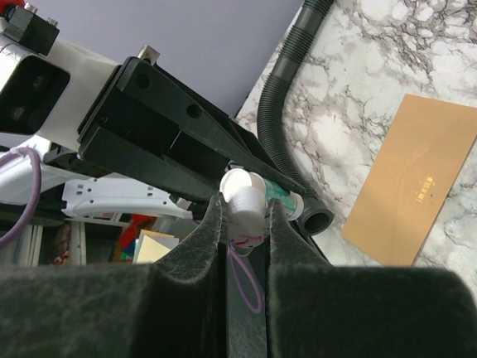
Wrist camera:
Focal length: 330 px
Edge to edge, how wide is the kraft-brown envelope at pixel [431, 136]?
10.5 centimeters
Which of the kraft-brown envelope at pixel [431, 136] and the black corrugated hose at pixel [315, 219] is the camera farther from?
The black corrugated hose
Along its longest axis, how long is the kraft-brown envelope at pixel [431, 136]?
21.7 centimeters
